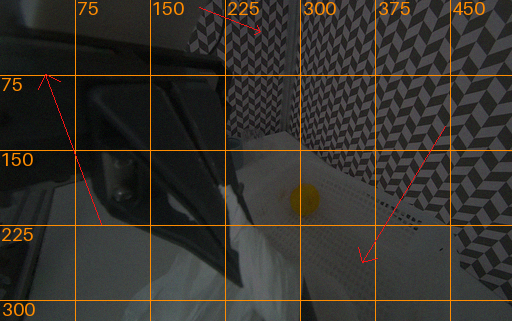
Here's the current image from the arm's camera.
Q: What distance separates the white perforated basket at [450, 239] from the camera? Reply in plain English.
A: I'd estimate 31.6 centimetres.
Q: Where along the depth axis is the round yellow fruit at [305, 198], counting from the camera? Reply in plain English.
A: It's roughly 45.5 centimetres from the lens.
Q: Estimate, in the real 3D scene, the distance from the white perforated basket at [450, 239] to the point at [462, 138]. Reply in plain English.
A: They're about 18.0 centimetres apart.
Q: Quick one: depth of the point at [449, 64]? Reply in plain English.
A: I'd estimate 33.9 centimetres.
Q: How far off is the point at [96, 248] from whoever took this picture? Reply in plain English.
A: Maybe 40.6 centimetres.
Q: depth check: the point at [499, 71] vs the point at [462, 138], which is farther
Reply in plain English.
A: I think the point at [462, 138].
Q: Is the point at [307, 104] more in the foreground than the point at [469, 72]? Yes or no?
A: no
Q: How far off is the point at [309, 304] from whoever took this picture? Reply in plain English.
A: I'd estimate 6.8 centimetres.
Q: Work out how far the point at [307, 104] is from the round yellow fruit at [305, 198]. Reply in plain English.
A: I'd say 37.5 centimetres.
